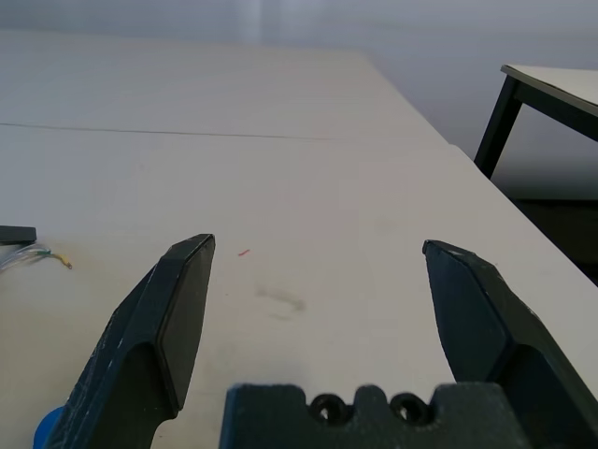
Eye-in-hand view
Estimate the camera's range to point (534, 416). Give it in mm.
=> 75
I'm trying to tell which is farther from the camera, point (202, 375) or point (544, 412).
=> point (202, 375)
quick check: point (184, 286) or point (367, 402) closer to cam?
=> point (367, 402)
Tell me how far into the scene point (478, 336) sits, measured from the camera. Give it in mm.
=> 90
